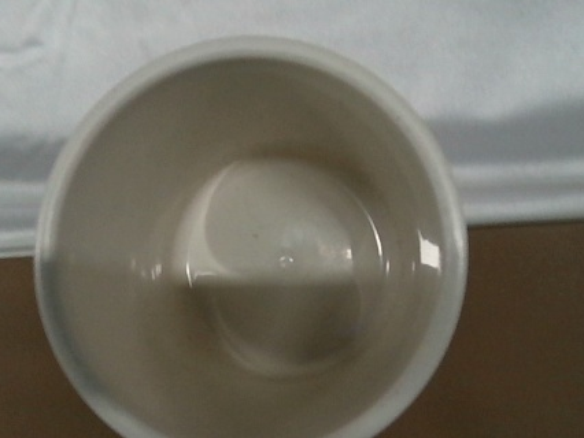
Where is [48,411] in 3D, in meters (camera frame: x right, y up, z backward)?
(-0.144, -0.114, -0.305)

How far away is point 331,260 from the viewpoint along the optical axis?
0.19 m

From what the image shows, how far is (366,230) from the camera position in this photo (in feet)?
0.60

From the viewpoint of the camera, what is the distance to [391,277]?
17.8 cm

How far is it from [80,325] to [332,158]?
9.5cm

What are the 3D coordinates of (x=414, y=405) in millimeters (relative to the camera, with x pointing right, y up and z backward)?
(59, -91, -252)

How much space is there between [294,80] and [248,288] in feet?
0.27

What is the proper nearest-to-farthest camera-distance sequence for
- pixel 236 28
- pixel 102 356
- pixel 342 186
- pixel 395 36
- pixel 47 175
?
pixel 102 356 → pixel 342 186 → pixel 395 36 → pixel 236 28 → pixel 47 175

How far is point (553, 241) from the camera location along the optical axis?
239 millimetres

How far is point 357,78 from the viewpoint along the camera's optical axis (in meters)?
0.14

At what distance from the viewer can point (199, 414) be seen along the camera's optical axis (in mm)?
144

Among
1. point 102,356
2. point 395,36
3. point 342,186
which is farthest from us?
point 395,36

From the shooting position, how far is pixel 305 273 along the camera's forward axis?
190 millimetres

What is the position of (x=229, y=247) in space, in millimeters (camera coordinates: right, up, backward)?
(-23, -10, -194)

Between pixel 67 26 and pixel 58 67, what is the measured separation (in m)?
0.03

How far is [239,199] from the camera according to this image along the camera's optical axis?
0.640 ft

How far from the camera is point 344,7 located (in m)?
0.27

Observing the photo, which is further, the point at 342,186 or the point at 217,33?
the point at 217,33

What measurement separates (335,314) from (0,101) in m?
0.26

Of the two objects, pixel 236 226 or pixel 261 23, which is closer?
pixel 236 226

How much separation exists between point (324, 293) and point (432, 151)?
0.08 meters

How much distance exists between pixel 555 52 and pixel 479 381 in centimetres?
15.3

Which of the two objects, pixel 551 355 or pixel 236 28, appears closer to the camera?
pixel 551 355
